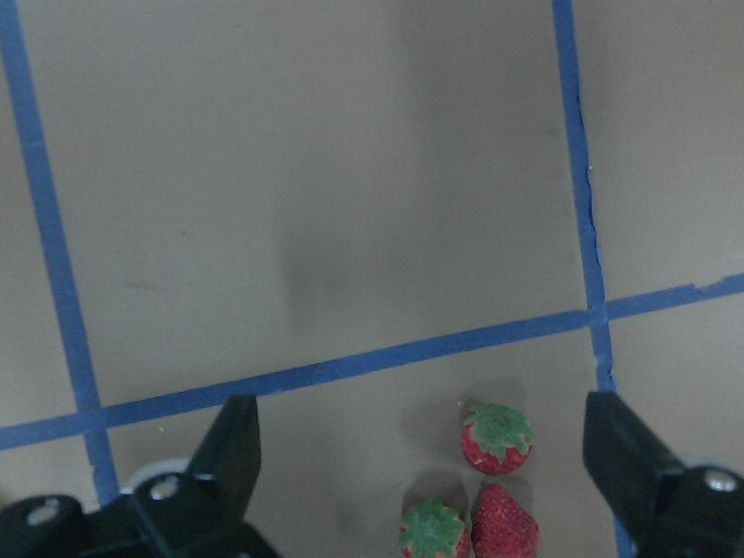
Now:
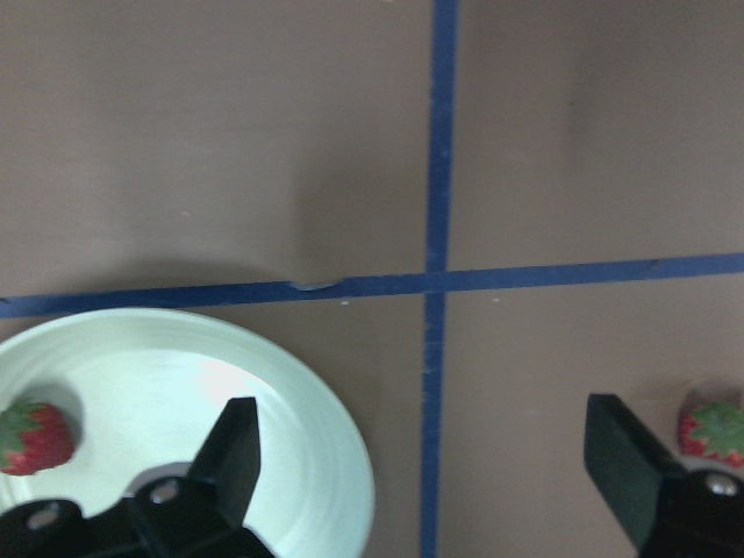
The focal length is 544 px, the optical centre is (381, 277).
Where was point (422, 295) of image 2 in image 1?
[81, 436]
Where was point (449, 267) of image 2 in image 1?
[103, 403]
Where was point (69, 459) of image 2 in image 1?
out of view
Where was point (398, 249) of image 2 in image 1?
[43, 392]
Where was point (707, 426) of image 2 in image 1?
[411, 529]
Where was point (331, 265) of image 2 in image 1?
out of view
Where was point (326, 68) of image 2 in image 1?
out of view
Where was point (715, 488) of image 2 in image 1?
on the gripper
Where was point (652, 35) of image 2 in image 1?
[243, 162]
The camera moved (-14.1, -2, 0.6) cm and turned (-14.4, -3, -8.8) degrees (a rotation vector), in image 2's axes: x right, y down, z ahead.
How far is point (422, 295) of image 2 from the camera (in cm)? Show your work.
Same point in image 1: (81, 436)
Lens distortion: small
Corrected for the turn = (81, 436) rotated by (14.4, 3, 8.8) degrees = (116, 251)
Shift in x = 116 - 422 = -306 px
Pixels from centre = 116 - 381 = -265 px
Depth = (focal length * move right - pixels from centre * move ahead) / shift = (544 * (-14.1) - (-265) * 0.6) / (-306) = (-7670.4 - (-159)) / (-306) = -7511.4 / (-306) = 24.5 cm
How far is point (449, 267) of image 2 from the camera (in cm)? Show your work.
Same point in image 1: (103, 403)
Lens distortion: small
Corrected for the turn = (103, 403) rotated by (14.4, 3, 8.8) degrees = (137, 223)
Shift in x = 137 - 449 = -312 px
Pixels from centre = 137 - 381 = -244 px
Depth = (focal length * move right - pixels from centre * move ahead) / shift = (544 * (-14.1) - (-244) * 0.6) / (-312) = (-7670.4 - (-146.4)) / (-312) = -7524 / (-312) = 24.1 cm
